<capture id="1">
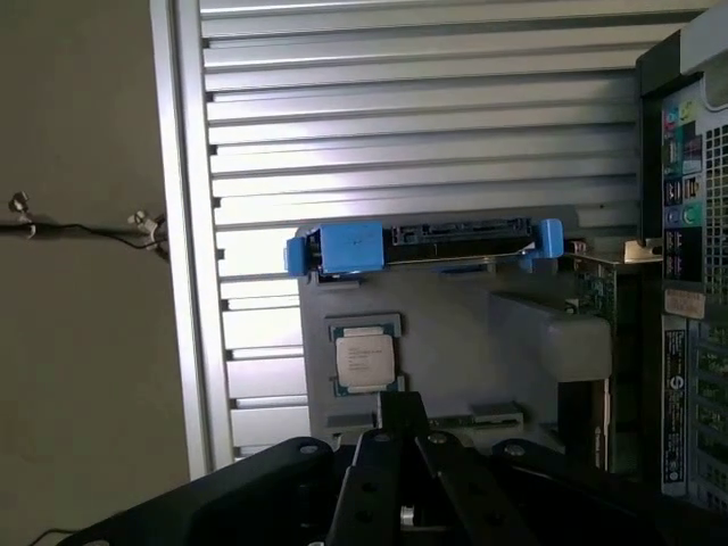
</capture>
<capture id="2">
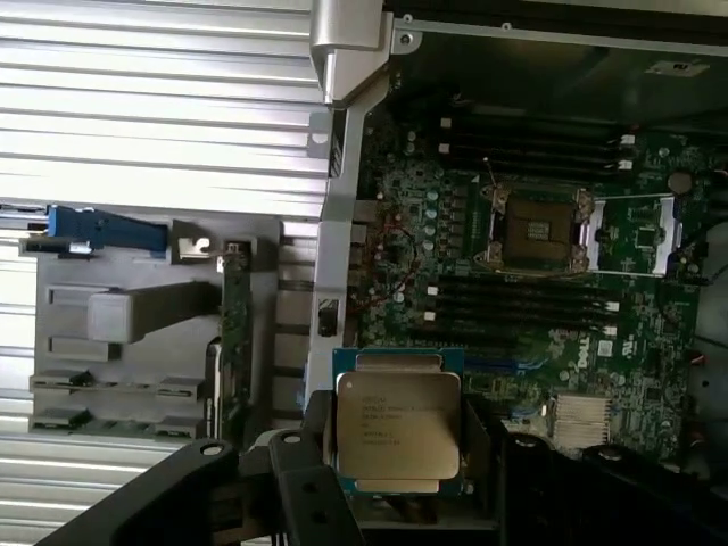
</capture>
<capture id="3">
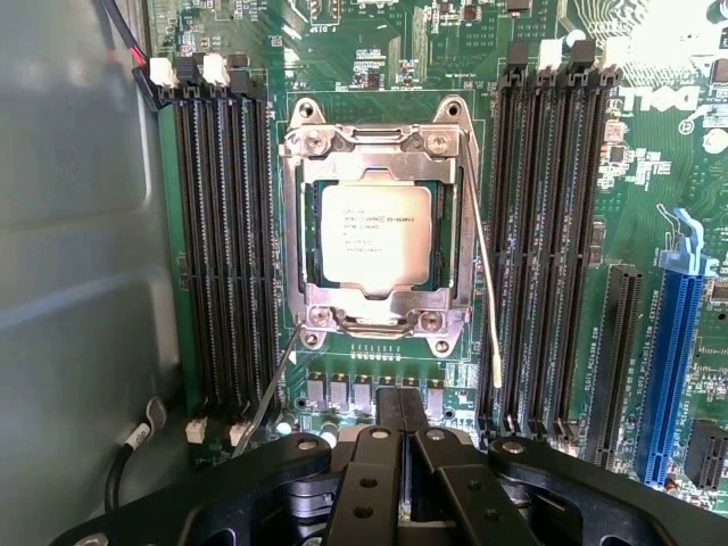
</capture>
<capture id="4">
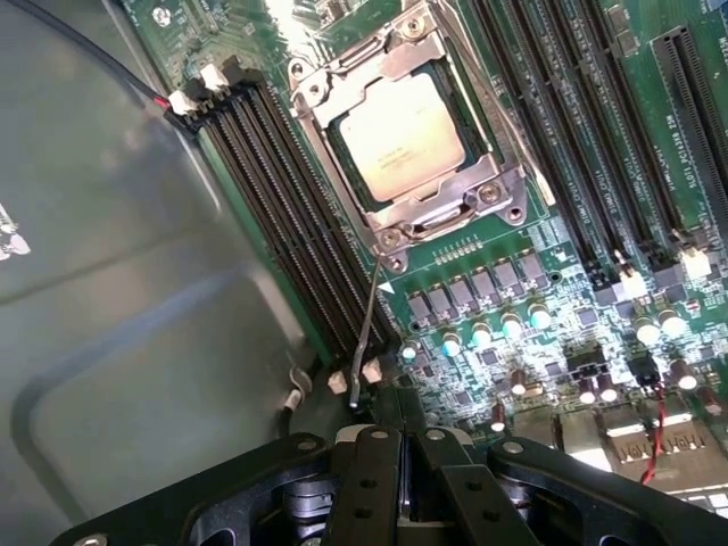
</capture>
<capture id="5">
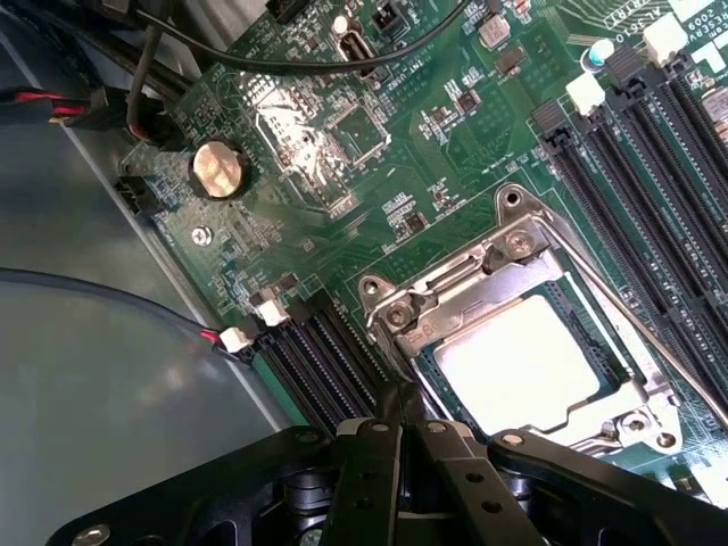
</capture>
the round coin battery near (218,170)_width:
2 cm
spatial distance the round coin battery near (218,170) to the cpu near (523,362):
13 cm
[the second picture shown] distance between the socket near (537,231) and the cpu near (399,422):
29 cm
